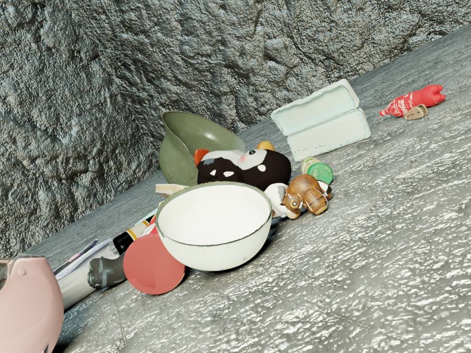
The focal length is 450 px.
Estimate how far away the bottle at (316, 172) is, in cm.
78.6
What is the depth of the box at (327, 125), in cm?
97.8
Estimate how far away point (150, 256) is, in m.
0.682
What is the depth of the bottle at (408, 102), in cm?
94.3
